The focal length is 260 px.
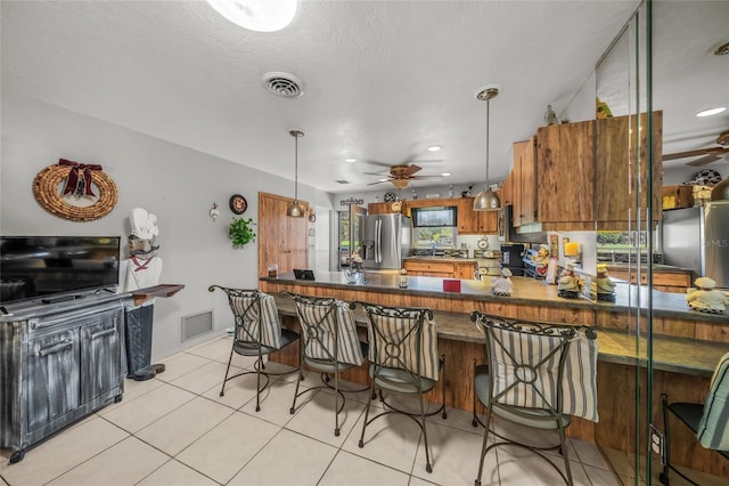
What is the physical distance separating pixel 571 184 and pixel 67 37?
3282 mm

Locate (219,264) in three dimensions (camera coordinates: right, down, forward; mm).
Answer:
(-2182, 317, 3904)

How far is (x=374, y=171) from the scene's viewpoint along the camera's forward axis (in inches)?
179

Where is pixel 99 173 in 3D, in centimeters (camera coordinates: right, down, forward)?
(-262, -68, 257)

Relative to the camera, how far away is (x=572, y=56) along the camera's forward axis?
1654mm

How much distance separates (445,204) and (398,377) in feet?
14.3

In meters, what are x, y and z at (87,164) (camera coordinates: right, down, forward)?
(-2.69, -0.76, 2.52)

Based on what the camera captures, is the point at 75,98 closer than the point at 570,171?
No

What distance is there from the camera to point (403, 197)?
6.11m

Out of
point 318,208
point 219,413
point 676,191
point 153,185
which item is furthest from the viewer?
point 318,208

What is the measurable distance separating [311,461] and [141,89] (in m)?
3.04

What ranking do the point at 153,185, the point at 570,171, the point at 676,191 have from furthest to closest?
the point at 153,185 → the point at 570,171 → the point at 676,191

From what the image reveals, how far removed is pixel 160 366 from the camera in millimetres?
2879

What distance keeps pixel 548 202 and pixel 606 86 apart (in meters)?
0.80

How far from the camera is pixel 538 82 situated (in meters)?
1.93

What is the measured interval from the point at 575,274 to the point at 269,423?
272 centimetres

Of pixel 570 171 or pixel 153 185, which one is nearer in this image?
pixel 570 171

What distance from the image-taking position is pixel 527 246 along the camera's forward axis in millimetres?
4395

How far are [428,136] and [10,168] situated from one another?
3.78 metres

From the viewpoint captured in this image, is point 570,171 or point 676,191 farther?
point 570,171

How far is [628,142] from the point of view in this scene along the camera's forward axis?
1521 mm

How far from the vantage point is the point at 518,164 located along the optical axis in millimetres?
2434

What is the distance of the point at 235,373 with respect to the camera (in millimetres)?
2830
